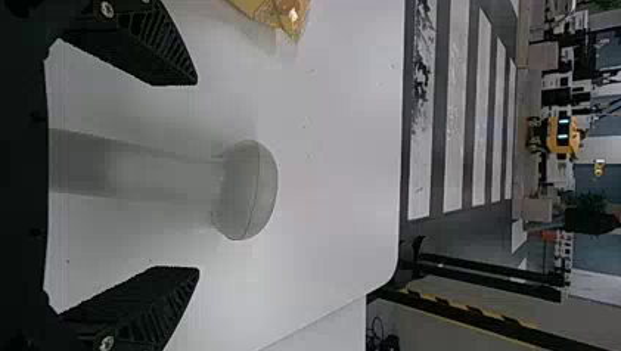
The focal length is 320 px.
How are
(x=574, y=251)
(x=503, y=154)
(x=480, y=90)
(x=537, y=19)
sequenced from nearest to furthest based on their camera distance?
(x=480, y=90) → (x=503, y=154) → (x=537, y=19) → (x=574, y=251)

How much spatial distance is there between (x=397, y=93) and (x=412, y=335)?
204.2 centimetres

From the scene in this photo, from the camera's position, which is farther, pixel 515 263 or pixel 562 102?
pixel 562 102

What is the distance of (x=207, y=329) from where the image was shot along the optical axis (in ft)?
0.823

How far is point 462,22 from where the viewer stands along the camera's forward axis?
10.075 feet

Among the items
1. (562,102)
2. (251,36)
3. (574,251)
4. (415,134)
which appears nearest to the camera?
(251,36)

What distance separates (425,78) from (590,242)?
11824 millimetres

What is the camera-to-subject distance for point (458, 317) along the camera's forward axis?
1.177 m

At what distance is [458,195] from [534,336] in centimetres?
224.3

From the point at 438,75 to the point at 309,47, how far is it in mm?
2627

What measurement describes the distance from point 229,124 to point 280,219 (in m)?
0.102

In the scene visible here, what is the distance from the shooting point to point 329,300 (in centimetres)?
36.9

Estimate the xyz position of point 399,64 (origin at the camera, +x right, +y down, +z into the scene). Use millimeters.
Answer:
(134, -169, 482)

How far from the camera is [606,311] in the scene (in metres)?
1.949

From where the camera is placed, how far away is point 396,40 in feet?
1.555

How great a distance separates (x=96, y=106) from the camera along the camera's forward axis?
0.621 ft

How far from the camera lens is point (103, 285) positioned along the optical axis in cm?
19.7

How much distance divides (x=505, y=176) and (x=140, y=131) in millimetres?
5540

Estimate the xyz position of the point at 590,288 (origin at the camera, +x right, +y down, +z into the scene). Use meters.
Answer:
(9.100, 3.670, 10.180)

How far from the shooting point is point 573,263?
10.546 m

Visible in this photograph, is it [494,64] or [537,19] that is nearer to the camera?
[494,64]

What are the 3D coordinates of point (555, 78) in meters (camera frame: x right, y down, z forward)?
(5.540, -2.191, 7.077)

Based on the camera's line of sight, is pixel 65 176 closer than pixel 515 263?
Yes
